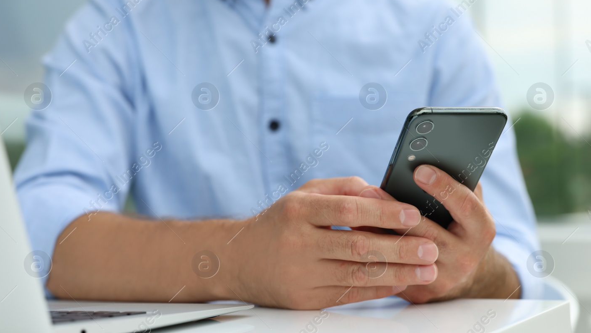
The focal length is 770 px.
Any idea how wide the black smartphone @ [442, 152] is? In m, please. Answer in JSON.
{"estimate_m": 0.079}
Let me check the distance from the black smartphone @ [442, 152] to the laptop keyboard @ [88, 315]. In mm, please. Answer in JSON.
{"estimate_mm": 303}
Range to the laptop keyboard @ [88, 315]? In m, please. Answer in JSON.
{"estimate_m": 0.580}
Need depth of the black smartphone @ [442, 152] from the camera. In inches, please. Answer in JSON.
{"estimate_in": 24.4}
